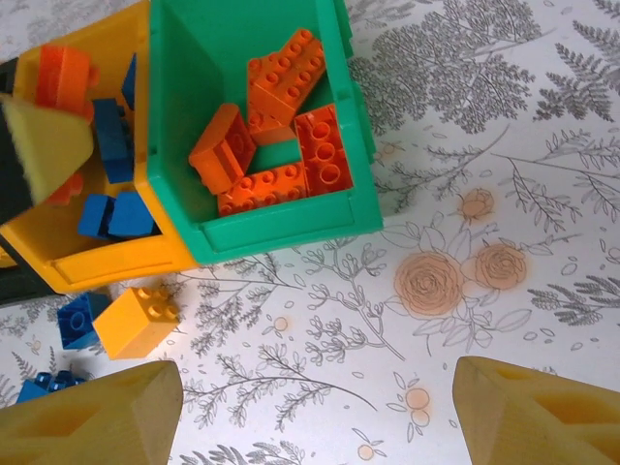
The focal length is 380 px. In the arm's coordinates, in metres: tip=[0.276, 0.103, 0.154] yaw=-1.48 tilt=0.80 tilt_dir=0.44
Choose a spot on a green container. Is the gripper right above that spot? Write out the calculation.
Green container: at (205, 41)
Going straight down, the gripper lands at: (395, 360)
Error right in the picture ≈ -0.117 m
Error up in the picture ≈ 0.230 m
Picture right, in the arm's axes = (cos(yaw), sin(yaw)) = (cos(-1.48), sin(-1.48)) = (0.091, -0.996)
Picture up, in the arm's axes = (-sin(yaw), cos(yaw)) = (0.996, 0.091)
Move = error right · picture right + error up · picture up = -0.117 · (0.091, -0.996) + 0.230 · (0.996, 0.091) = (0.218, 0.137) m
New position = tip + move = (0.276, 0.103) + (0.218, 0.137) = (0.494, 0.240) m
Length of the move = √(0.218² + 0.137²) = 0.257 m
Lined up (within 0.02 m)? 0.257 ≥ 0.02, so no
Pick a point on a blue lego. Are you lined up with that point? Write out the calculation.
Blue lego: at (76, 317)
Going straight down, the gripper lands at: (395, 360)
Error right in the picture ≈ -0.231 m
Error up in the picture ≈ 0.032 m
Picture right, in the arm's axes = (cos(yaw), sin(yaw)) = (cos(-1.48), sin(-1.48)) = (0.091, -0.996)
Picture up, in the arm's axes = (-sin(yaw), cos(yaw)) = (0.996, 0.091)
Move = error right · picture right + error up · picture up = -0.231 · (0.091, -0.996) + 0.032 · (0.996, 0.091) = (0.011, 0.233) m
New position = tip + move = (0.276, 0.103) + (0.011, 0.233) = (0.287, 0.336) m
Length of the move = √(0.011² + 0.233²) = 0.233 m
Lined up (within 0.02 m)? 0.233 ≥ 0.02, so no
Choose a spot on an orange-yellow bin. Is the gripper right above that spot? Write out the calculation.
Orange-yellow bin: at (74, 262)
Going straight down, the gripper lands at: (395, 360)
Error right in the picture ≈ -0.208 m
Error up in the picture ≈ 0.067 m
Picture right, in the arm's axes = (cos(yaw), sin(yaw)) = (cos(-1.48), sin(-1.48)) = (0.091, -0.996)
Picture up, in the arm's axes = (-sin(yaw), cos(yaw)) = (0.996, 0.091)
Move = error right · picture right + error up · picture up = -0.208 · (0.091, -0.996) + 0.067 · (0.996, 0.091) = (0.048, 0.213) m
New position = tip + move = (0.276, 0.103) + (0.048, 0.213) = (0.324, 0.316) m
Length of the move = √(0.048² + 0.213²) = 0.218 m
Lined up (within 0.02 m)? 0.218 ≥ 0.02, so no
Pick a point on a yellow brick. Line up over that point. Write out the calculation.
Yellow brick: at (139, 320)
Going straight down, the gripper lands at: (395, 360)
Error right in the picture ≈ -0.160 m
Error up in the picture ≈ 0.027 m
Picture right, in the arm's axes = (cos(yaw), sin(yaw)) = (cos(-1.48), sin(-1.48)) = (0.091, -0.996)
Picture up, in the arm's axes = (-sin(yaw), cos(yaw)) = (0.996, 0.091)
Move = error right · picture right + error up · picture up = -0.160 · (0.091, -0.996) + 0.027 · (0.996, 0.091) = (0.012, 0.162) m
New position = tip + move = (0.276, 0.103) + (0.012, 0.162) = (0.288, 0.265) m
Length of the move = √(0.012² + 0.162²) = 0.162 m
Lined up before moving (within 0.02 m)? 0.162 ≥ 0.02, so no
